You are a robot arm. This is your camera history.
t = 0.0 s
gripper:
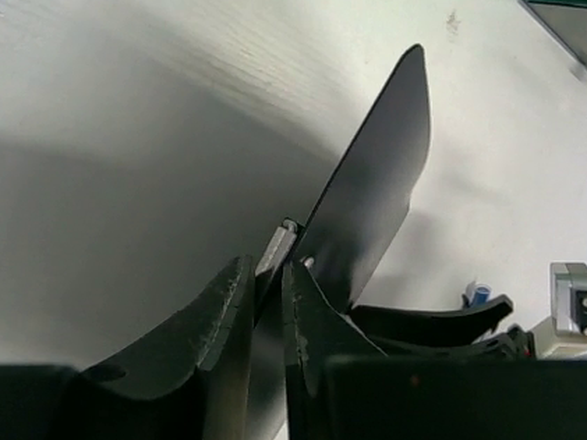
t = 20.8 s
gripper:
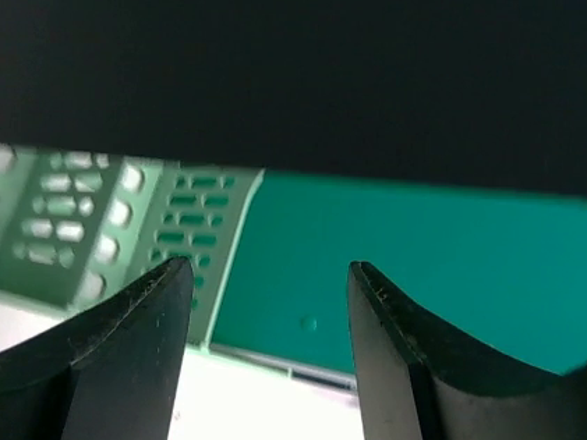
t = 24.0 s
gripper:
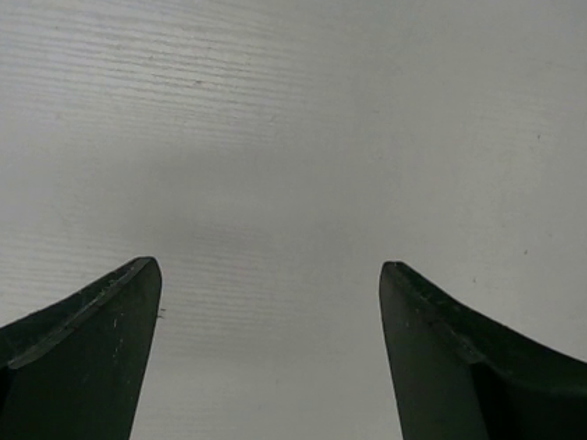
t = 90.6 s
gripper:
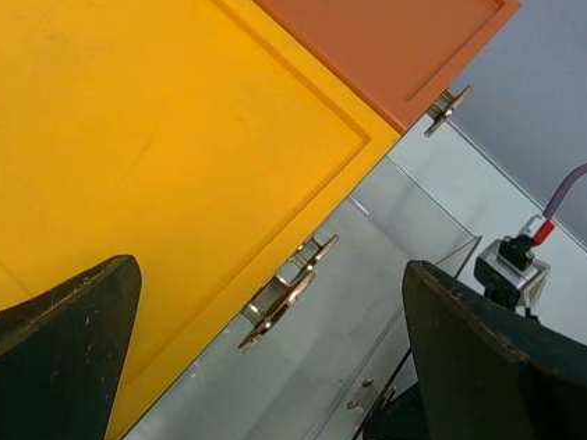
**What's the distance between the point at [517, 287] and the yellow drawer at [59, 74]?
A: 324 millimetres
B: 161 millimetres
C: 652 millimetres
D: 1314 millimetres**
A: 324 millimetres

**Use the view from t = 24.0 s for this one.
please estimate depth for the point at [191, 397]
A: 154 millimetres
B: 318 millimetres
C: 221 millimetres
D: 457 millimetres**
B: 318 millimetres

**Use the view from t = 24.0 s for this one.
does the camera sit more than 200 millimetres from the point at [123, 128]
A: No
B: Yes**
B: Yes

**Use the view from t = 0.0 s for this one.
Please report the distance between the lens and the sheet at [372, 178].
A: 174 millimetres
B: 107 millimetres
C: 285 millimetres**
A: 174 millimetres

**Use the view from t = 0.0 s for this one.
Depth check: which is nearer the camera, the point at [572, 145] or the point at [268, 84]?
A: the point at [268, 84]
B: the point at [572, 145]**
A: the point at [268, 84]

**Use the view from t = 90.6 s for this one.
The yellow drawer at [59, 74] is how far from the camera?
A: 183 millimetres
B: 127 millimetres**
A: 183 millimetres

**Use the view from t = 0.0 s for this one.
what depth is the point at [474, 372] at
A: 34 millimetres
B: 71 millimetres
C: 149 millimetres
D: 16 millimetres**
A: 34 millimetres

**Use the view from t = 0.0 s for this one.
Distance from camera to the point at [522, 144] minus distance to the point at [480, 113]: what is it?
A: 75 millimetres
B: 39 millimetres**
A: 75 millimetres

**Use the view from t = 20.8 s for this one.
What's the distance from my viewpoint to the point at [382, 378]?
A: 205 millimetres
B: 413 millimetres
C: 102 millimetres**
C: 102 millimetres

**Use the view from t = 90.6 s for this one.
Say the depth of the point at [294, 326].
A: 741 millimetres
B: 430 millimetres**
B: 430 millimetres

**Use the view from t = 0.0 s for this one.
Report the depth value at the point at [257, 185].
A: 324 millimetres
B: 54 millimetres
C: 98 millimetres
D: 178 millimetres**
A: 324 millimetres

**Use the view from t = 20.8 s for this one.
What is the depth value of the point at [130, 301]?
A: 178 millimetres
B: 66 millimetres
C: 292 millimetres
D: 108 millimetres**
D: 108 millimetres

